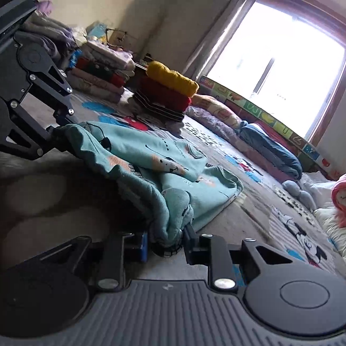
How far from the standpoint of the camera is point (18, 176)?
0.16 metres

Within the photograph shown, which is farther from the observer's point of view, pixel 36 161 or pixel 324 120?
pixel 324 120

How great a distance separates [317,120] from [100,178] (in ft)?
6.60

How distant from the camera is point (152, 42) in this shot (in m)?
2.06

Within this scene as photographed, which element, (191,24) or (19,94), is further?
(191,24)

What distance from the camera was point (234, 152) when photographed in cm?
107.5

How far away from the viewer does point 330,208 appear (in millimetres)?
815

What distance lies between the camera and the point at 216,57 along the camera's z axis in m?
1.77

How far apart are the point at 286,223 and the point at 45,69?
1.977 feet

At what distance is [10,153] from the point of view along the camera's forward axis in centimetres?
12.0

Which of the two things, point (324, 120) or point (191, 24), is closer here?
point (324, 120)

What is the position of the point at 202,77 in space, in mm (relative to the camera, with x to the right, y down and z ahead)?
(298, -961, 1835)

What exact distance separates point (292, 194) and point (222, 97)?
1.17 m

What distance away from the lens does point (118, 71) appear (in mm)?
603

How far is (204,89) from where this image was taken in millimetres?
1843

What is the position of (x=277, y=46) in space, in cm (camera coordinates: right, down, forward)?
(110.1, -133.1, 155.4)

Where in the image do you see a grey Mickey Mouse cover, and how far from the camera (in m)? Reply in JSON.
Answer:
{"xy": [262, 213], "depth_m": 0.435}

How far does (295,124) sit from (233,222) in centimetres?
179.7

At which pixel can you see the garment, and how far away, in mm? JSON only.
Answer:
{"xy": [158, 165], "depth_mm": 203}
